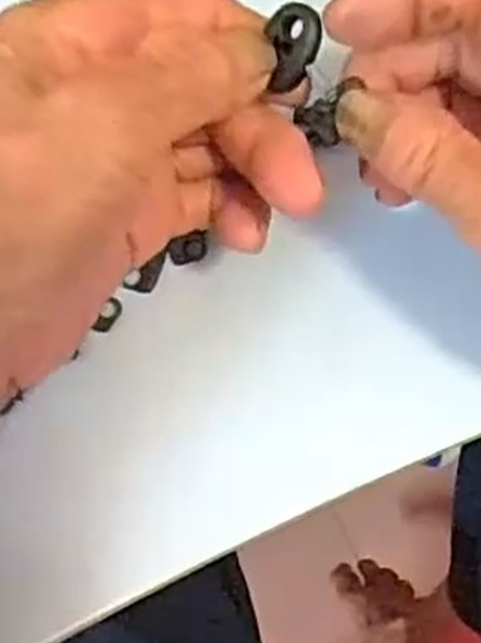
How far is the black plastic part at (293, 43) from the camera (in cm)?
23.9
